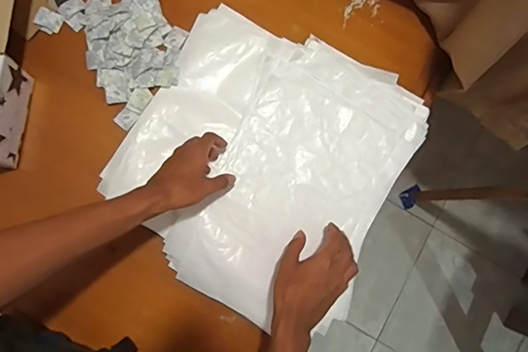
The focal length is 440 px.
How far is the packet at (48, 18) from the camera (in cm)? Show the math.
Edge pixels: (35, 14), (61, 26)
True size ≈ 4.8 cm
Size in pixels = sqrt((61 - 35)^2 + (26 - 14)^2) = 29 px
Depth = focal length * true size / size in pixels = 440 * 4.8 / 29 = 72.8 cm
